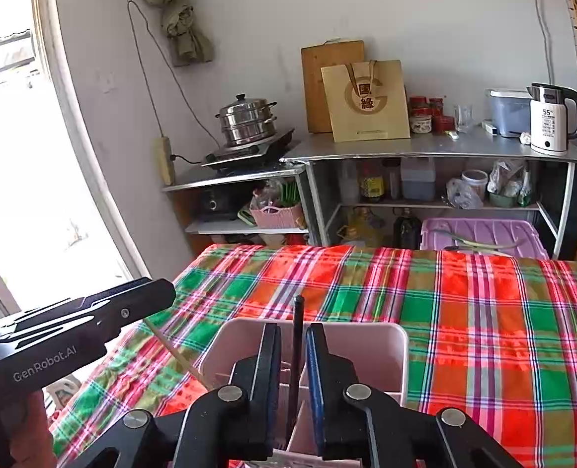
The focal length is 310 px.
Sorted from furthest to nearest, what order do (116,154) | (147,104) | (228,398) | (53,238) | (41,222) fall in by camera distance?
(53,238) → (41,222) → (147,104) → (116,154) → (228,398)

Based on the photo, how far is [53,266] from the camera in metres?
2.772

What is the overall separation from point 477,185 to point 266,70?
1.156 m

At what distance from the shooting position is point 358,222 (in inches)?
58.68

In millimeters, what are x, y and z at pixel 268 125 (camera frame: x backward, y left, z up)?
(-1305, 88, 486)

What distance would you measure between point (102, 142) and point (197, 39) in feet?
2.577

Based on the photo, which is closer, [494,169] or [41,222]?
[494,169]

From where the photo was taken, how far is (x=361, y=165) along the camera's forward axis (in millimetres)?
1352

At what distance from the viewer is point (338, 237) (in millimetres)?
1441

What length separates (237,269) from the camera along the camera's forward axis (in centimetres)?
56.7

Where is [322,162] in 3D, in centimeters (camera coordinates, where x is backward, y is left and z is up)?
(-124.7, -13.9, 29.8)

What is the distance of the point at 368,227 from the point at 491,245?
63.0 cm

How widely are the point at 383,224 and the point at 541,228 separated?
804 millimetres

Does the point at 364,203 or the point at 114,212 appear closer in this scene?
the point at 114,212

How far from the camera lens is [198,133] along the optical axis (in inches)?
62.28

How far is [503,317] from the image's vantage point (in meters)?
0.323

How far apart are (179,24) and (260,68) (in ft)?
1.713

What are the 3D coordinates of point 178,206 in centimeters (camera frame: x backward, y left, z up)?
(-150.3, 56.3, 14.6)

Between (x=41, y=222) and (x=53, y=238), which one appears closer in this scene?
(x=41, y=222)

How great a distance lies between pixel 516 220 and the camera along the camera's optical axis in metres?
1.093

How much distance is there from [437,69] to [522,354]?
128.1cm

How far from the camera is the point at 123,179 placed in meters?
1.217

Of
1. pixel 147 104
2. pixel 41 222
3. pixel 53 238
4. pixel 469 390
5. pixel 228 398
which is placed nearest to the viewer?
pixel 228 398
